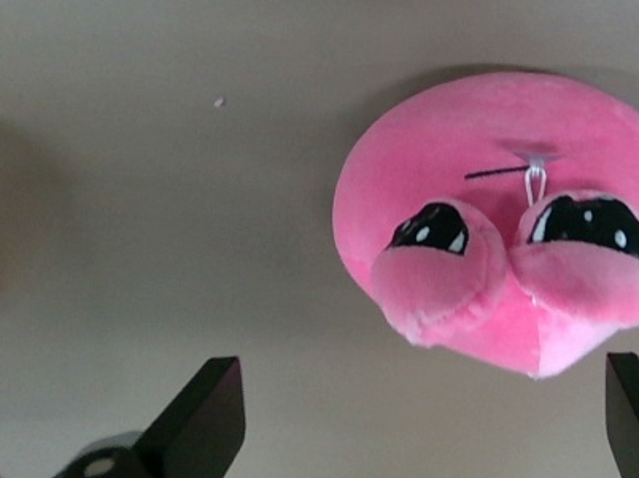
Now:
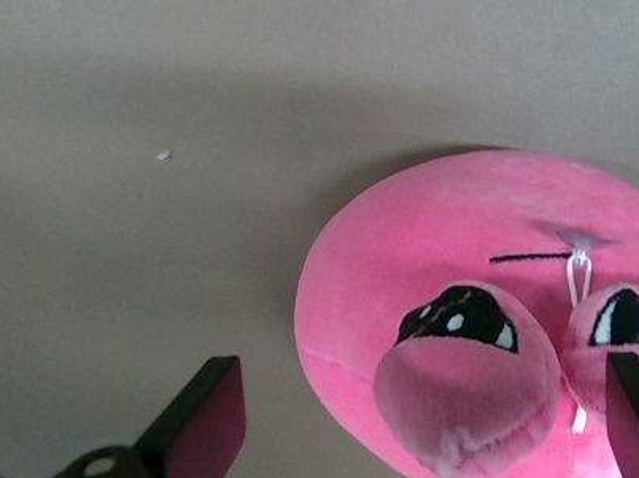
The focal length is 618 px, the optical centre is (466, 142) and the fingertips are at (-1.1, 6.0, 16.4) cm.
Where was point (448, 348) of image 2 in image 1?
[412, 255]
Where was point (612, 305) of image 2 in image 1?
[549, 210]
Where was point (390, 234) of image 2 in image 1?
[390, 161]
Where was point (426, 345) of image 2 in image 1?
[398, 253]
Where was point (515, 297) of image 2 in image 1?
[477, 208]
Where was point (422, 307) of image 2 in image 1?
[405, 221]
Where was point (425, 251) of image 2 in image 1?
[415, 173]
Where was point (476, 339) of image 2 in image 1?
[433, 246]
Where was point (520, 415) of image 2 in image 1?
[461, 299]
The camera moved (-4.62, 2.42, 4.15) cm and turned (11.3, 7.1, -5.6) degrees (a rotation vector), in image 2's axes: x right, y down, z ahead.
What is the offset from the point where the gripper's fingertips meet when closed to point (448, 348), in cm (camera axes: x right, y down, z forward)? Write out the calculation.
In image 1: (412, 255)
Lens distortion: small
With the camera's turn undone = (412, 255) rotated by (-11.3, -7.1, 5.6) degrees = (310, 381)
Disparity in x = 310 - 448 = -138 px
Pixels from centre = 310 - 466 = -156 px
Depth = (focal length * move right - pixels from centre * move ahead) / disparity = (618 * (-4.62) - (-156) * 4.15) / (-138) = (-2855.16 - (-647.4)) / (-138) = -2207.76 / (-138) = 16.0 cm
Right of the camera = (x - centre x) * depth / focal length = (448 - 466) * 16.0 / 618 = -0.5 cm
Down from the camera = (y - centre y) * depth / focal length = (348 - 142) * 16.0 / 618 = 5.3 cm
From the fingertips = (right, down, depth) - fingertips = (-0.5, 5.3, 16.0) - (-1.1, 6.0, 16.4) = (0.6, -0.7, -0.4) cm
Between the fingers? yes
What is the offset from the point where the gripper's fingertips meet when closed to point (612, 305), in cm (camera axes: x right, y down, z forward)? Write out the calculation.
In image 1: (549, 210)
Lens distortion: small
With the camera's turn undone = (549, 210) rotated by (-11.3, -7.1, 5.6) degrees = (460, 341)
Disparity in x = 460 - 612 = -152 px
Pixels from centre = 460 - 466 = -6 px
Depth = (focal length * move right - pixels from centre * move ahead) / disparity = (618 * (-4.62) - (-6) * 4.15) / (-152) = (-2855.16 - (-24.9)) / (-152) = -2830.26 / (-152) = 18.6 cm
Right of the camera = (x - centre x) * depth / focal length = (612 - 466) * 18.6 / 618 = 4.4 cm
Down from the camera = (y - centre y) * depth / focal length = (305 - 142) * 18.6 / 618 = 4.9 cm
From the fingertips = (right, down, depth) - fingertips = (4.4, 4.9, 18.6) - (-1.1, 6.0, 16.4) = (5.5, -1.1, 2.2) cm
Between the fingers? no
